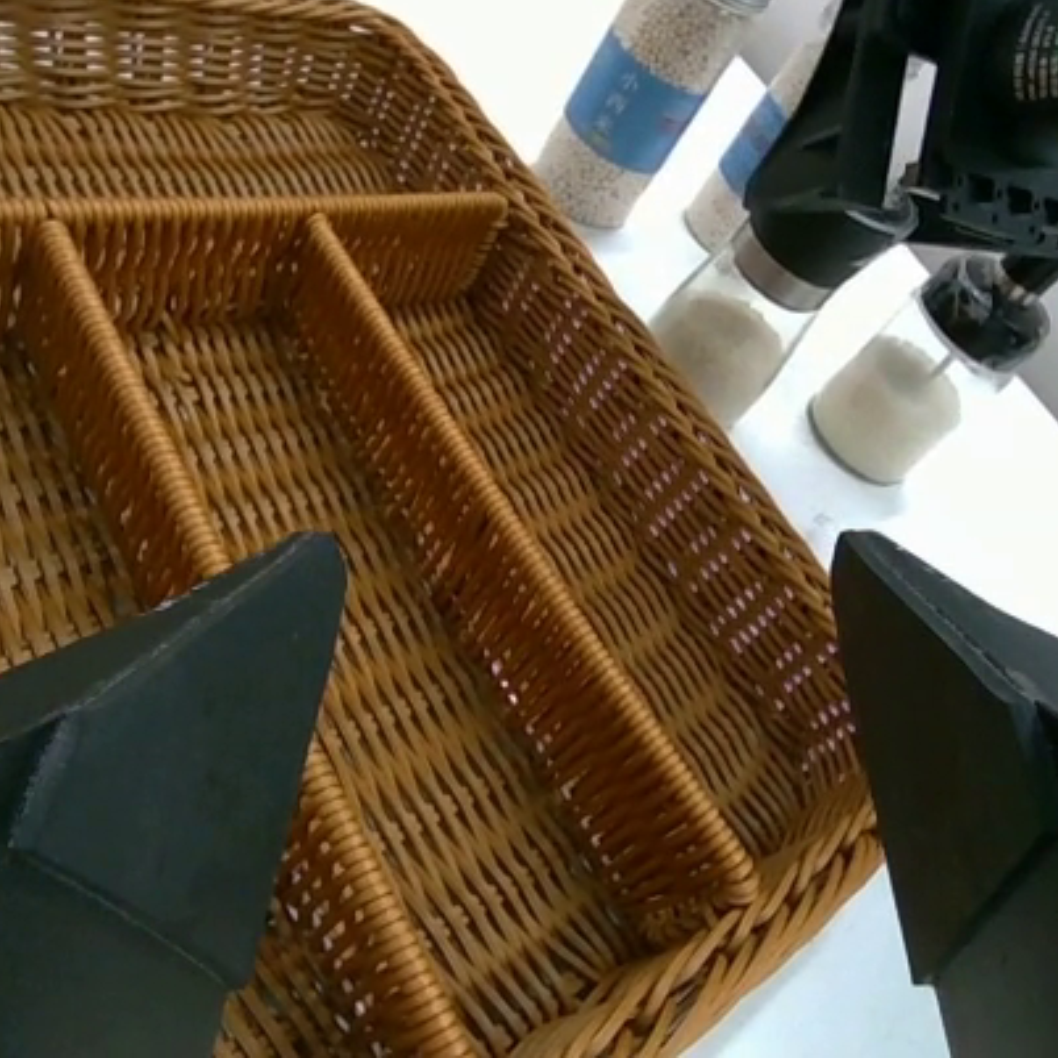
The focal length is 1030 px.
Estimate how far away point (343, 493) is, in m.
0.34
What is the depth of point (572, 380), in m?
0.40
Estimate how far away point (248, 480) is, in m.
0.33
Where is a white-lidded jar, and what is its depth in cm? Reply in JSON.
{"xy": [672, 43], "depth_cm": 46.9}
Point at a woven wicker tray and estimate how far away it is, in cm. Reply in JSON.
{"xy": [567, 859], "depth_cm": 29.8}
